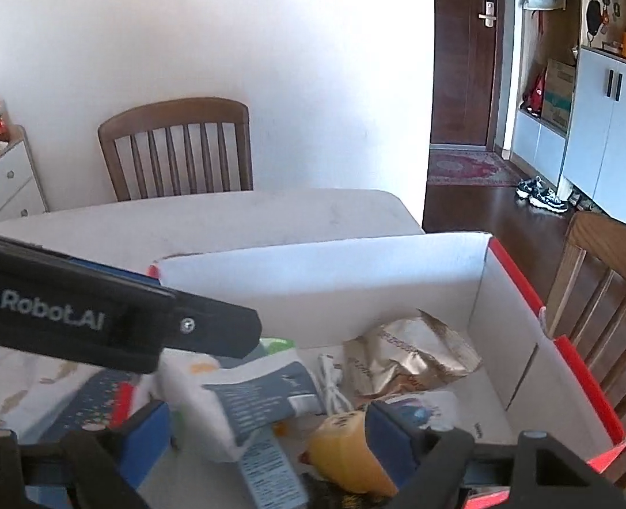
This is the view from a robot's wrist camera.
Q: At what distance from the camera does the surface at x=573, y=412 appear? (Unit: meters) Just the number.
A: 0.220
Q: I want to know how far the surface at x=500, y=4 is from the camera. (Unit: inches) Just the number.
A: 92.7
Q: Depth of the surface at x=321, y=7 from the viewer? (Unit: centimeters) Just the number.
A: 105.9
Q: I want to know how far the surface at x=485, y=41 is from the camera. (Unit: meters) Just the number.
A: 2.543
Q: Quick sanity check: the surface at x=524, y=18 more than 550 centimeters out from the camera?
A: no
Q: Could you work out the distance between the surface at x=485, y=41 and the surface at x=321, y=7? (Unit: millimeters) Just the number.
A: 2046
